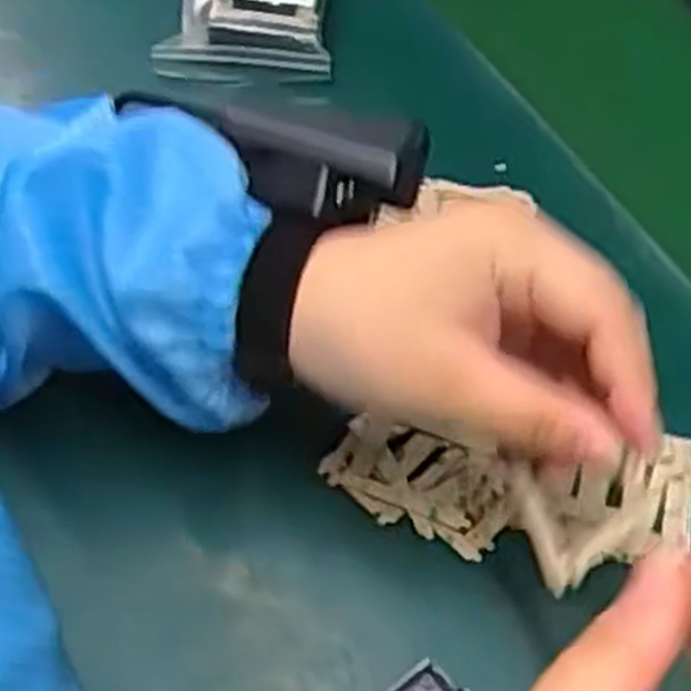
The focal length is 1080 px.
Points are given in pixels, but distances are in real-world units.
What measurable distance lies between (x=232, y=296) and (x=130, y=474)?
0.372 ft

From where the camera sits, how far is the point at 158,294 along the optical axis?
359mm

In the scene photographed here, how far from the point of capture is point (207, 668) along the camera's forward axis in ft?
1.30

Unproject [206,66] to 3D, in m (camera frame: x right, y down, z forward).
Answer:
(-0.073, -0.147, 0.568)

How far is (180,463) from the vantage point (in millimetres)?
436

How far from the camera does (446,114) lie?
596mm

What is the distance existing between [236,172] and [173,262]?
1.47 inches

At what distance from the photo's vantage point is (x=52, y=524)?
0.43m

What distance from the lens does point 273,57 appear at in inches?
22.03

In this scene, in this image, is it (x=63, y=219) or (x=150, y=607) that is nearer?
(x=63, y=219)

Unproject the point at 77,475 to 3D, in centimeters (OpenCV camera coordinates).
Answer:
(-10.6, 5.1, 43.7)

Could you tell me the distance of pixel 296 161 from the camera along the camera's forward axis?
376 mm

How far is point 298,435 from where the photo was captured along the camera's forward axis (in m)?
0.42

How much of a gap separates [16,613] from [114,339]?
0.326ft

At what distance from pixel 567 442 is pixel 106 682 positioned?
0.19 meters

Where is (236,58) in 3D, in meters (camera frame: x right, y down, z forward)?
(-0.057, -0.151, 0.565)

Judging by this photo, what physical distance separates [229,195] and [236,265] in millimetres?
24

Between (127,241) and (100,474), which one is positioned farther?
(100,474)

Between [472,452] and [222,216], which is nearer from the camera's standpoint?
[222,216]

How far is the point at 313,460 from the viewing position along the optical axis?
0.43 m

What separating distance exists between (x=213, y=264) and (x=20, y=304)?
2.76 inches
